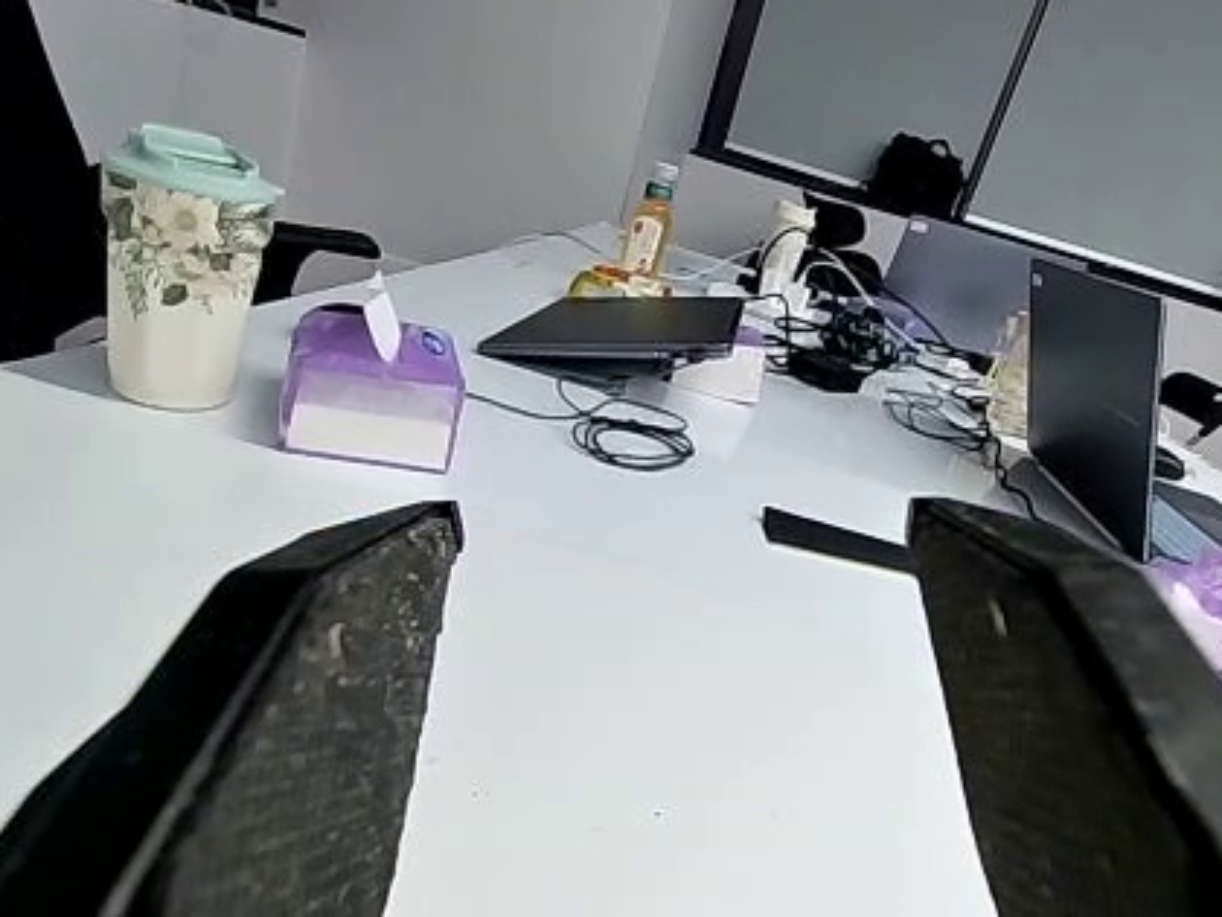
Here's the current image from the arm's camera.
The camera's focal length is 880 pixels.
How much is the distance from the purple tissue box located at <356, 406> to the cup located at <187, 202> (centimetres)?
13.8 cm
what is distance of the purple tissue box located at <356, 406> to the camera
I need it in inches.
20.5 in
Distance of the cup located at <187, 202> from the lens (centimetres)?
47.6 cm
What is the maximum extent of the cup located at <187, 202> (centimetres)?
15.6 cm
